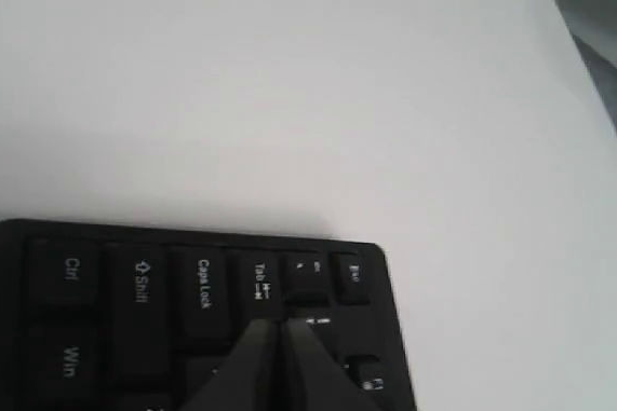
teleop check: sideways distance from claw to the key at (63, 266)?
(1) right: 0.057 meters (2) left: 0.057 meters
(2)

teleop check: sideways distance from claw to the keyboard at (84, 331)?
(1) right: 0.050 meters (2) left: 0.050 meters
(2)

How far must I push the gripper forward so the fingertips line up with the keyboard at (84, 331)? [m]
0.023 meters

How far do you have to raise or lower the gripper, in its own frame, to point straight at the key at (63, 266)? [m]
up: 0.015 meters

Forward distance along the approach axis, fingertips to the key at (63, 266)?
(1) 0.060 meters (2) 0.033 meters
(2)

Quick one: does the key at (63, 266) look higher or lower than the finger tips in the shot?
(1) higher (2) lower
(1)

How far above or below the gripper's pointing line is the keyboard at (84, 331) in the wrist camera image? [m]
up: 0.001 meters

